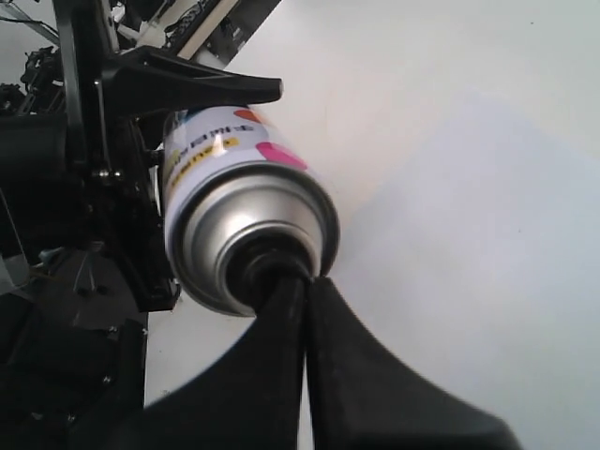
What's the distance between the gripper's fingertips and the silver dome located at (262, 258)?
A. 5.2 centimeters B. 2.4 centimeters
B. 2.4 centimeters
